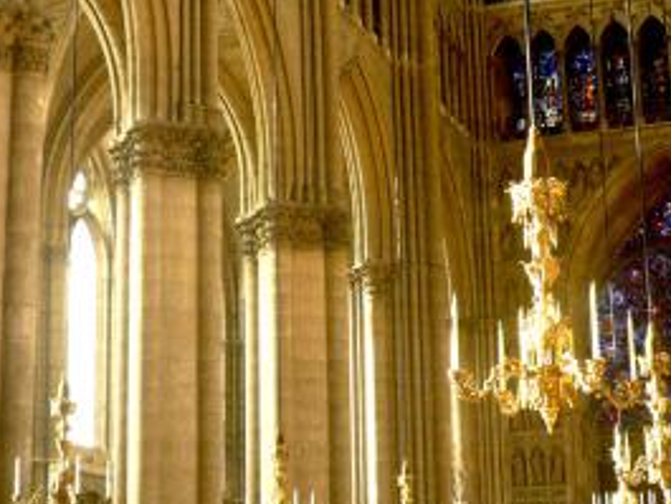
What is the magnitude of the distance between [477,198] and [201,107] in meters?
15.1

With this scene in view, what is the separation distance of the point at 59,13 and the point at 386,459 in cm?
1040

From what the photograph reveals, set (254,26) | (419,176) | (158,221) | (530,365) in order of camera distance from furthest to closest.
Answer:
(419,176)
(254,26)
(158,221)
(530,365)

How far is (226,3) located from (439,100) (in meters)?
9.29

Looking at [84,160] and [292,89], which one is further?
[84,160]

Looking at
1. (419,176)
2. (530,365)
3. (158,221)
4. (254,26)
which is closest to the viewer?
(530,365)

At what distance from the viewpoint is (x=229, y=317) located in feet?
120

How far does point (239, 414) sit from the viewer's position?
118 ft

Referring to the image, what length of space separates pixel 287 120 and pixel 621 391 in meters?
11.9

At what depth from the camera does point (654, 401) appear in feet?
50.7

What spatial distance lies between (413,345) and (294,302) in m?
5.54

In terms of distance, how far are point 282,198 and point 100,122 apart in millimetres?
6681

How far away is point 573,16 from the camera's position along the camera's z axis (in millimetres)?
35711

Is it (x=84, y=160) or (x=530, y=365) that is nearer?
(x=530, y=365)

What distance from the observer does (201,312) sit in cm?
2105

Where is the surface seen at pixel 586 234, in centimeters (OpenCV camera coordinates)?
(601, -43, 3572)

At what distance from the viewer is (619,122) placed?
35363 millimetres

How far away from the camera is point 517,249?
1399 inches

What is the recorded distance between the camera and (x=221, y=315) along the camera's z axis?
70.3 ft

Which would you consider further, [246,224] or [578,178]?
[578,178]

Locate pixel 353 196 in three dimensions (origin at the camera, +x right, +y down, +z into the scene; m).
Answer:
(0.36, -1.14, 30.22)

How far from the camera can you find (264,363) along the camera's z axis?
25.0 metres

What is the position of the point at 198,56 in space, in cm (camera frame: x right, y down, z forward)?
(-201, -286, 2163)
